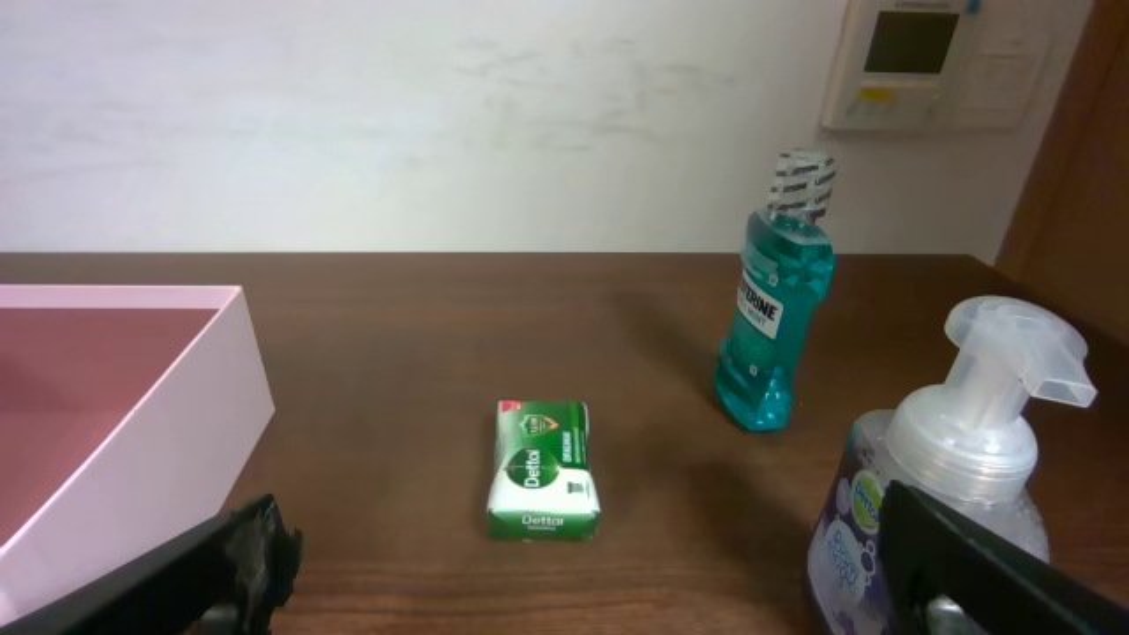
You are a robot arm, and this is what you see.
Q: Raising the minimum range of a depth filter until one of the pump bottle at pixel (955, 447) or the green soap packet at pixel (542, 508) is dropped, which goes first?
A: the pump bottle
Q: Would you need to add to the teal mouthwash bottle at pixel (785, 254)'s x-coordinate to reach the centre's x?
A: no
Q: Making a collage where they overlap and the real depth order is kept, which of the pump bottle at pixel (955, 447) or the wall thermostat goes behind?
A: the wall thermostat
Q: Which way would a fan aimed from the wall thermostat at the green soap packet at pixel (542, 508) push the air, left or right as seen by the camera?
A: left
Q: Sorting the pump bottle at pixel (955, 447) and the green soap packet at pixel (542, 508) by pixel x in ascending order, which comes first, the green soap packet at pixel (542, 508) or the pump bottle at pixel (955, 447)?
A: the green soap packet
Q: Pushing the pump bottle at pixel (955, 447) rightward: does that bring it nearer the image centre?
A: no
